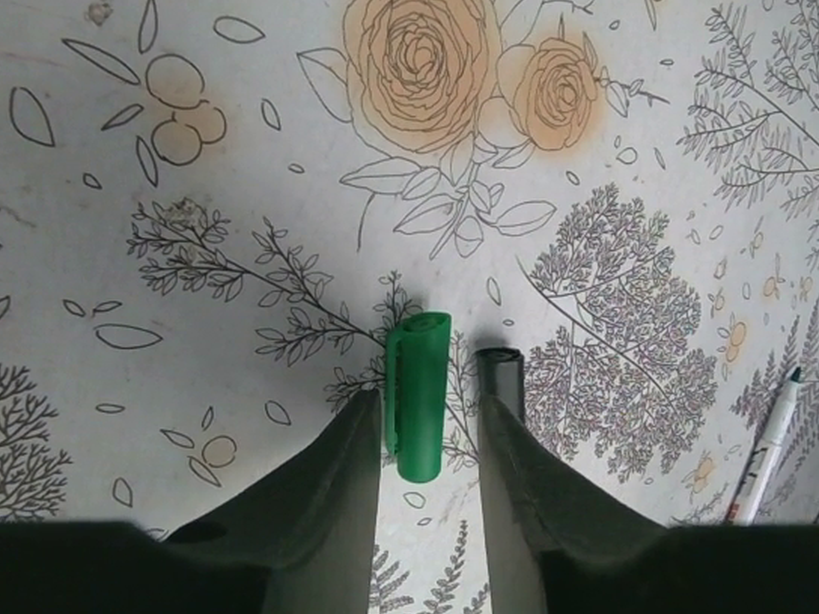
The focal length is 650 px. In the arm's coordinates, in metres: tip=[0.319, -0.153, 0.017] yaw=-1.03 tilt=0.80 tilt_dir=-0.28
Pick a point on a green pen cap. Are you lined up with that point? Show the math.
Green pen cap: at (414, 393)
Going straight down, the gripper lands at: (421, 399)
Offset right in the picture: about -0.001 m
Offset up in the picture: about 0.002 m
Picture right, in the arm's axes = (cos(yaw), sin(yaw)) = (cos(-1.03), sin(-1.03)) = (0.515, -0.857)
Picture up, in the arm's axes = (-sin(yaw), cos(yaw)) = (0.857, 0.515)
Move = offset right * picture right + offset up * picture up = -0.001 * (0.515, -0.857) + 0.002 * (0.857, 0.515) = (0.001, 0.002) m
Goal = tip + move = (0.319, -0.153) + (0.001, 0.002) = (0.320, -0.151) m
Length of the move = sqrt(0.001^2 + 0.002^2) = 0.002 m
Lined up (within 0.02 m)? 0.002 < 0.02, so yes
